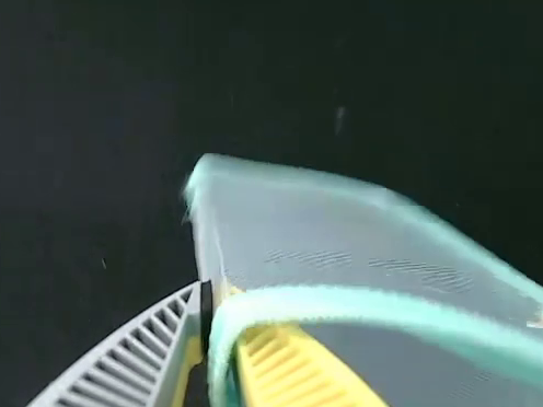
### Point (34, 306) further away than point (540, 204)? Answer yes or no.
No

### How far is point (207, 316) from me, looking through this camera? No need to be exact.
0.12 m

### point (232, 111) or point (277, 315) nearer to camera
Point (277, 315)

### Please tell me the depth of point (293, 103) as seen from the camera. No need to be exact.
0.36 m

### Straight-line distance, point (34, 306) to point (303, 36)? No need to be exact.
0.27 m

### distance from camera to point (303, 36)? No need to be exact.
0.38 m

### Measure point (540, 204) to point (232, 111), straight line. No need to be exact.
0.21 m

